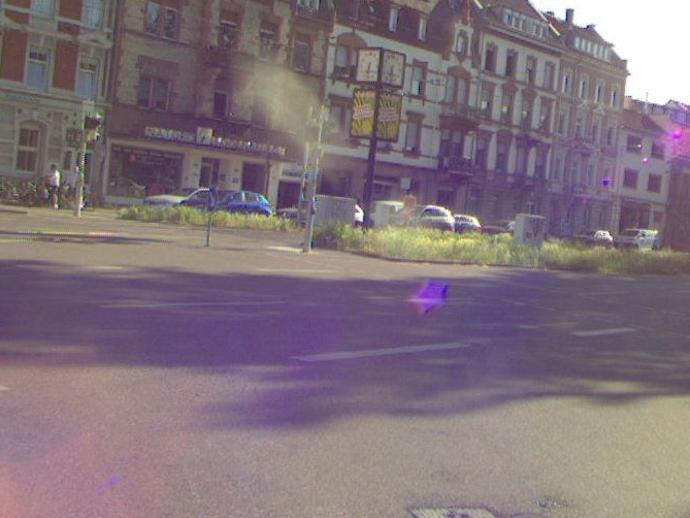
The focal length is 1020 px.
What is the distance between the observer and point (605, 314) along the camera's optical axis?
60.7 ft

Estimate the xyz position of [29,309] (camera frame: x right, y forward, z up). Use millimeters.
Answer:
(-3261, 11506, -500)

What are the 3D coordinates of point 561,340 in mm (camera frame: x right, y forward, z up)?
(3006, 13854, -1079)

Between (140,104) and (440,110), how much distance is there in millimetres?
20295

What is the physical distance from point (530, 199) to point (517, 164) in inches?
113

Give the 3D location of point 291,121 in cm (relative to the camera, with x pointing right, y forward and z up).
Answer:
(-299, 6181, 786)

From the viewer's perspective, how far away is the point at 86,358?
28.9ft

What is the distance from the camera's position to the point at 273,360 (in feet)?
31.9

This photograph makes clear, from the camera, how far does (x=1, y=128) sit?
49.8 m

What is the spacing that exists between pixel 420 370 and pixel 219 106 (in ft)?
180

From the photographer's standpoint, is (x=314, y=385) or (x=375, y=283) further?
(x=375, y=283)

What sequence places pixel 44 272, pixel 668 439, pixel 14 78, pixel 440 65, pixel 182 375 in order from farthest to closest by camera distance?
pixel 440 65 → pixel 14 78 → pixel 44 272 → pixel 182 375 → pixel 668 439

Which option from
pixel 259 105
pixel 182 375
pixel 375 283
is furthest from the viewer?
pixel 259 105

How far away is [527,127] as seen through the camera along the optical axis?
77.1 metres

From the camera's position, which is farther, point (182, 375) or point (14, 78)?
point (14, 78)

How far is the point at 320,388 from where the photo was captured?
8.50m

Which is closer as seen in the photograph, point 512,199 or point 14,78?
point 14,78

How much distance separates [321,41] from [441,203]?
49.8 ft

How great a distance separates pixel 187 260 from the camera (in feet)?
65.9

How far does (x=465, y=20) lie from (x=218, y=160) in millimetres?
22073

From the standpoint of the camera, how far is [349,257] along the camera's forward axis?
2619cm

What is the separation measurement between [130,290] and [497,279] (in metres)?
12.3

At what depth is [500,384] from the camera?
31.1 ft
